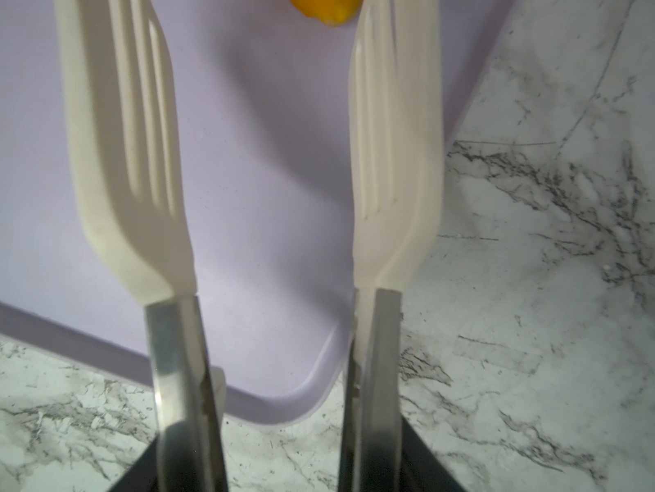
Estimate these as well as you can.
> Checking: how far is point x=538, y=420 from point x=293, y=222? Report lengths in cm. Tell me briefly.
The vector from point x=538, y=420 to point x=293, y=222 has a length of 20.1 cm.
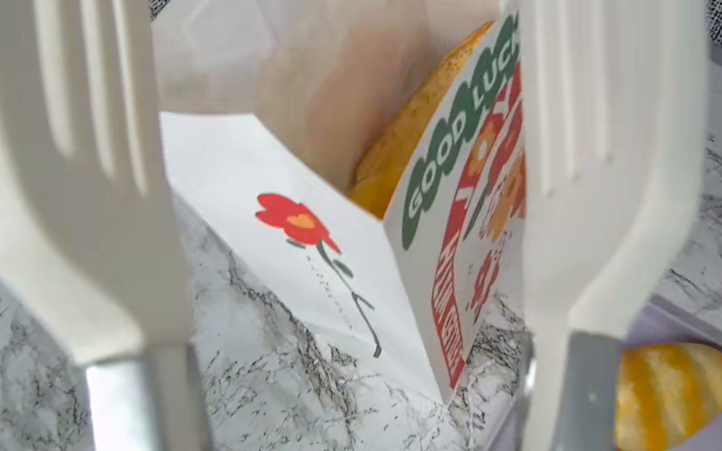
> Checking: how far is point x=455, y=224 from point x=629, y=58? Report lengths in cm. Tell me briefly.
The vector from point x=455, y=224 to point x=629, y=58 has a length of 15.7 cm.
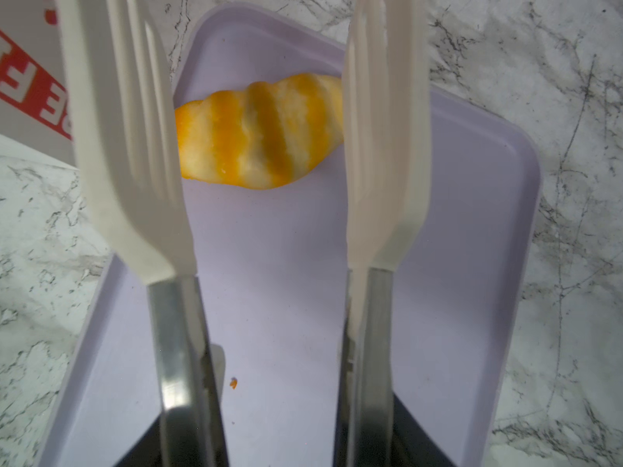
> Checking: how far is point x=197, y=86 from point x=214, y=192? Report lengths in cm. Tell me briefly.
The vector from point x=197, y=86 to point x=214, y=192 has a length of 6.7 cm.
